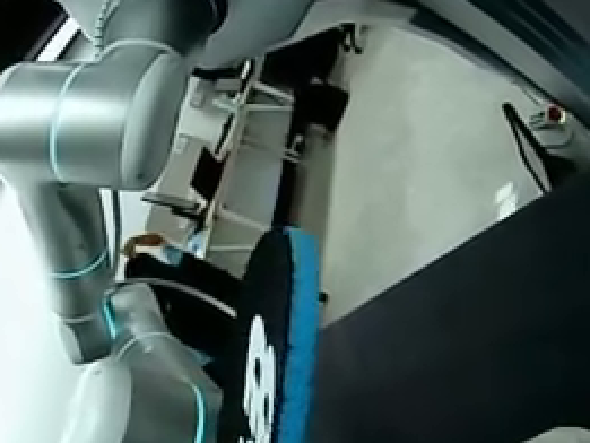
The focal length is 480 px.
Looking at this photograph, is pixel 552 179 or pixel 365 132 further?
pixel 365 132

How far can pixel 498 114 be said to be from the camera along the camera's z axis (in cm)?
187.1

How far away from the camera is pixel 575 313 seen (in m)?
0.385

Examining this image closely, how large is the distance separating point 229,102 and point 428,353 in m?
3.794

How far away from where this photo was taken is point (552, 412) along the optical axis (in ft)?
1.178

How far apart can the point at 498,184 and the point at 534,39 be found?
4.003ft

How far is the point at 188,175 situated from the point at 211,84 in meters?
1.148

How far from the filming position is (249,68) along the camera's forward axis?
4134mm

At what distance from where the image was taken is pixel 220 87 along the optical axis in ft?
13.846

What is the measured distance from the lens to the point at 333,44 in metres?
4.328

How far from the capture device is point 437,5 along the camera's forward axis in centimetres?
64.8

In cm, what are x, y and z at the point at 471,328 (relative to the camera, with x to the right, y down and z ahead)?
(20.3, 11.5, 51.2)

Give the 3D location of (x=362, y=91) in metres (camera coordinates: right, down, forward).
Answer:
(0.500, -0.998, 3.497)

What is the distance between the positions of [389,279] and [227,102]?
8.236 feet

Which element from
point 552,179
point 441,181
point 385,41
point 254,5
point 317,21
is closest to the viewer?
point 254,5

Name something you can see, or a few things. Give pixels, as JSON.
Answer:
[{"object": "insole", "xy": [276, 412]}]

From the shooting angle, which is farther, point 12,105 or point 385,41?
point 385,41

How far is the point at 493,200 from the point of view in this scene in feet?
5.651
